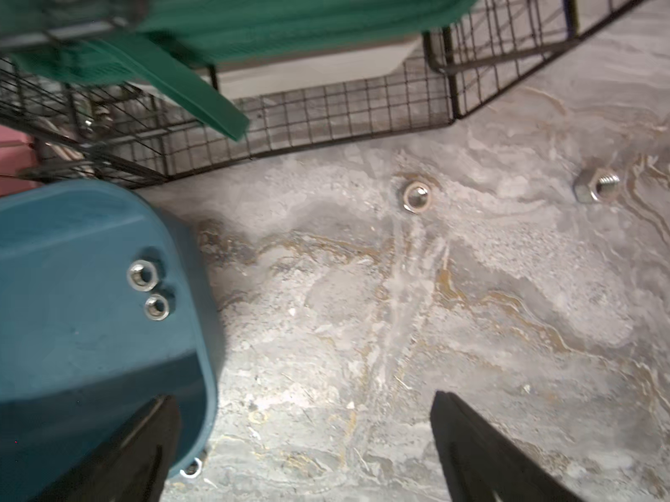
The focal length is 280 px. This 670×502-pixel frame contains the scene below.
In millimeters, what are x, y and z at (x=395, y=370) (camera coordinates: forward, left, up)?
(234, -47, -90)

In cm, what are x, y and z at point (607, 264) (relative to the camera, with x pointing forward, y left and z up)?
(24.7, -21.5, -1.0)

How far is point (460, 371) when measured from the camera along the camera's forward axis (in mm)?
241

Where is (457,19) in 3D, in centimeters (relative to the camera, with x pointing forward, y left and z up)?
(11.8, -4.8, 8.7)

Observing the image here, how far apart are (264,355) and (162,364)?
78 millimetres

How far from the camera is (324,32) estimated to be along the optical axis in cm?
10.8

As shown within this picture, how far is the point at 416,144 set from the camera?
220mm

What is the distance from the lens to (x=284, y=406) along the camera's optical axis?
22.6 cm

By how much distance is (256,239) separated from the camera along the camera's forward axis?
0.212 meters

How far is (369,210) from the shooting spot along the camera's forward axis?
0.220 metres

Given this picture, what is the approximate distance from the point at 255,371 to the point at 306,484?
0.100 m

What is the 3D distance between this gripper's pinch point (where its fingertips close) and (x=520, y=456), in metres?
0.058

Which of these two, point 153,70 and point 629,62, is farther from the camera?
point 629,62

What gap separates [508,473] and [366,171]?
18.3cm

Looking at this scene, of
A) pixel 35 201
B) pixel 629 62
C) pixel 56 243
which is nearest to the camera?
pixel 35 201

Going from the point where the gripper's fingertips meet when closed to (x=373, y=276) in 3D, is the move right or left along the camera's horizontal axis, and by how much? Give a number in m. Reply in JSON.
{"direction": "right", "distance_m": 0.038}

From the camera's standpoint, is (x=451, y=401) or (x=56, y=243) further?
(x=56, y=243)

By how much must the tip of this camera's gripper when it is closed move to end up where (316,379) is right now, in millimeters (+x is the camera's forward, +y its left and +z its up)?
(132, 7, -47)

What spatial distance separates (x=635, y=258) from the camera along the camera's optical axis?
249 mm

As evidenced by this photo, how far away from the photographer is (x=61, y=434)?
196mm

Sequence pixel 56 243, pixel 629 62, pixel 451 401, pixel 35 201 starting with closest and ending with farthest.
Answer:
1. pixel 451 401
2. pixel 35 201
3. pixel 56 243
4. pixel 629 62

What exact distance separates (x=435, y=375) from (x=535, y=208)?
0.146 metres

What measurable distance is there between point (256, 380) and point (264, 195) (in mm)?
137

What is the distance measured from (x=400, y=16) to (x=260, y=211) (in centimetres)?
14.1

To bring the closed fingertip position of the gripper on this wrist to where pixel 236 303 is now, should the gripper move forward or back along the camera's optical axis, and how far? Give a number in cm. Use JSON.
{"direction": "forward", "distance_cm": 11.9}

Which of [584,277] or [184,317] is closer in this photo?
[184,317]

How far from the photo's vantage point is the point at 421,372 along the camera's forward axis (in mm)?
237
